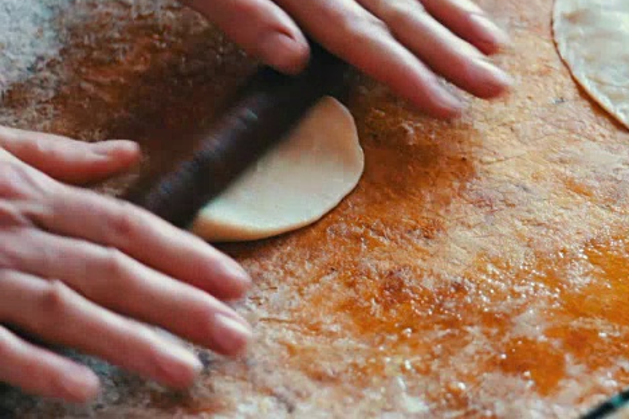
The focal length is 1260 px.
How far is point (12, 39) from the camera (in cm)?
55.1
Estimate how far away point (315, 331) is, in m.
0.459
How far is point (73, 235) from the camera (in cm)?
43.8
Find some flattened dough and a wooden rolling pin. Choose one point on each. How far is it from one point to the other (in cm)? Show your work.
Flattened dough: at (290, 180), depth ≈ 50.2 cm
Wooden rolling pin: at (240, 138), depth ≈ 49.1 cm
Difference in the image plane ≈ 2.4 cm
Depth difference = 50.2 − 49.1 = 1.1 cm
Total distance = √(difference in the image plane² + depth difference²) = √(2.4² + 1.1²) = 2.6 cm
